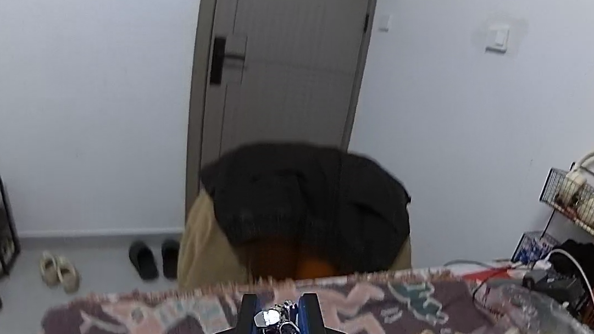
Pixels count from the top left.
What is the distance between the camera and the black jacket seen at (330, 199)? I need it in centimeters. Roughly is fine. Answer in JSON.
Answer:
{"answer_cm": 73}
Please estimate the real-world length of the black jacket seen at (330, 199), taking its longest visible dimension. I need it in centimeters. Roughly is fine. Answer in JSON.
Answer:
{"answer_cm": 49}
